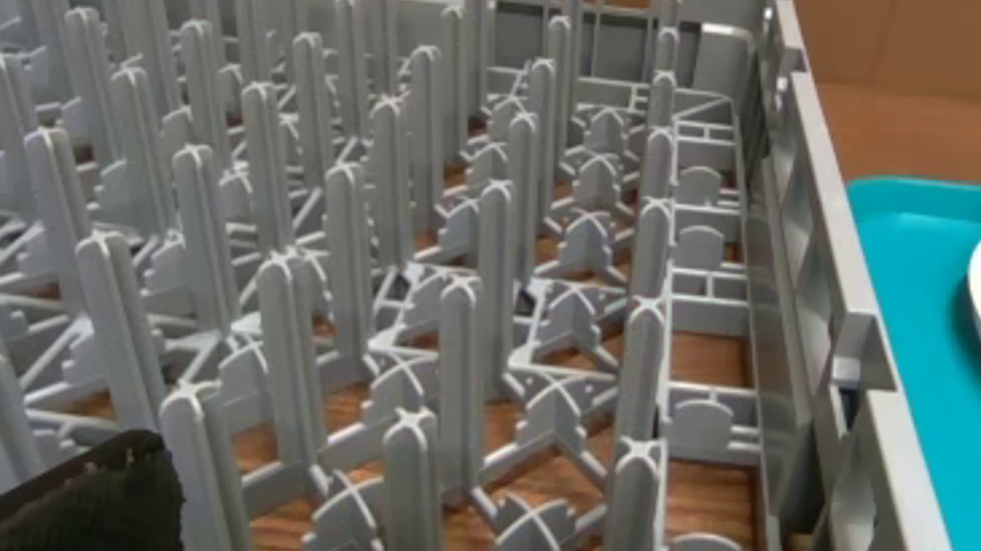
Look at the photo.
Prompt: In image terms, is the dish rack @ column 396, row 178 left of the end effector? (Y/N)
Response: Y

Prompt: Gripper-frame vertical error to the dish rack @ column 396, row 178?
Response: down by 3.3 inches

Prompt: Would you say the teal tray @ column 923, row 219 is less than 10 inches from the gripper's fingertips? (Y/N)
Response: N

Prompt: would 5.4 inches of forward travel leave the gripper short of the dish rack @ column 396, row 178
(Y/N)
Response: Y

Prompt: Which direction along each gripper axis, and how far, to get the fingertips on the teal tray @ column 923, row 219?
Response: right by 6.7 inches, then down by 6.0 inches, then forward by 13.1 inches

